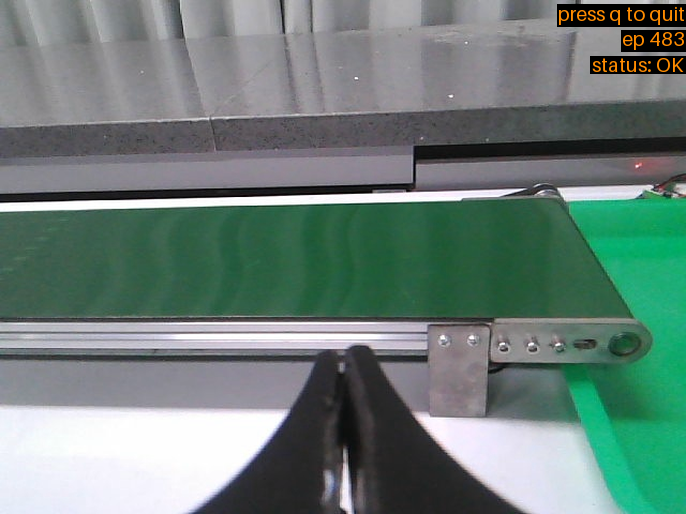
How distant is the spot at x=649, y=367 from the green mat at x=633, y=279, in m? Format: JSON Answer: {"answer_m": 0.107}
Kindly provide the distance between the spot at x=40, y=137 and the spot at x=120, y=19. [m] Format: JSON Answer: {"answer_m": 0.702}
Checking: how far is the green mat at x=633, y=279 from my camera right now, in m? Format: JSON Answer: {"answer_m": 0.427}
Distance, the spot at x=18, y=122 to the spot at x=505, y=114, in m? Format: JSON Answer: {"answer_m": 0.539}
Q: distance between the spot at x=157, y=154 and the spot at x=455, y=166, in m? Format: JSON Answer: {"answer_m": 0.338}
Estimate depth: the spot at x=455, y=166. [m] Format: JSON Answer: {"answer_m": 0.594}
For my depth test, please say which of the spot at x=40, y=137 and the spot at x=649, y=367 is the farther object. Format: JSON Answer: {"answer": "spot at x=40, y=137"}
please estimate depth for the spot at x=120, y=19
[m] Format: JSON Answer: {"answer_m": 1.175}
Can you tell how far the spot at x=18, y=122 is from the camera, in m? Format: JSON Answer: {"answer_m": 0.607}
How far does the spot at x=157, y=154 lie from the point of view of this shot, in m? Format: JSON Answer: {"answer_m": 0.603}
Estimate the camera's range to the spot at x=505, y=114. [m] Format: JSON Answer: {"answer_m": 0.540}
